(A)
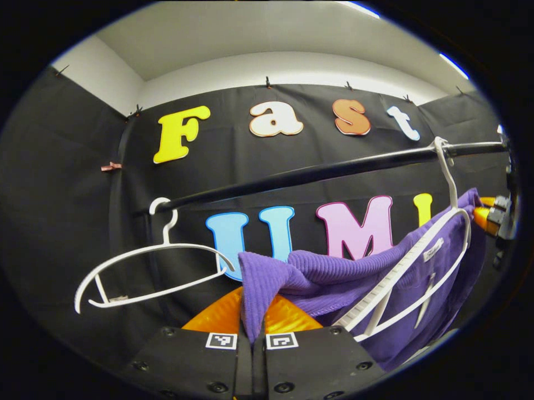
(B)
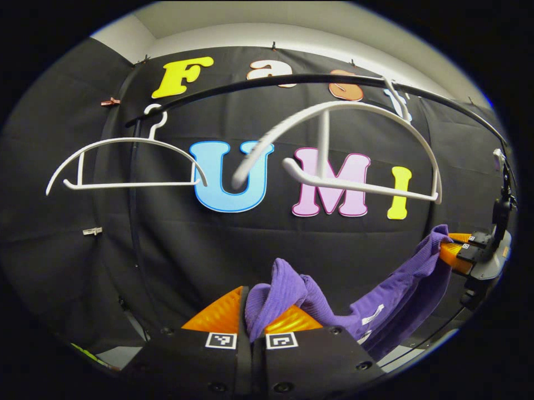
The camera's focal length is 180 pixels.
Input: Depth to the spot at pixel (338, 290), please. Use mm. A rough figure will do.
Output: ~641 mm
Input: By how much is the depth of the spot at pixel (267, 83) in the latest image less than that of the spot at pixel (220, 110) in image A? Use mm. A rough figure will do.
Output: 580 mm
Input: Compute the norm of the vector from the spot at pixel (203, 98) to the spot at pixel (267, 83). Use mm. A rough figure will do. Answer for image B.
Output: ~107 mm
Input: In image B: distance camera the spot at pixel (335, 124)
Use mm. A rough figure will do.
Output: ~671 mm
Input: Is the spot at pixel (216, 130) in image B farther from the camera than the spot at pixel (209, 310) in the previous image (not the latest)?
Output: yes
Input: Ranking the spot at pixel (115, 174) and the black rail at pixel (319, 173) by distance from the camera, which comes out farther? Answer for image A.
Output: the spot at pixel (115, 174)
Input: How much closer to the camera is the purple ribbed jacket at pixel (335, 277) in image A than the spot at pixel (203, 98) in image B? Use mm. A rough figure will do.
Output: 83 mm
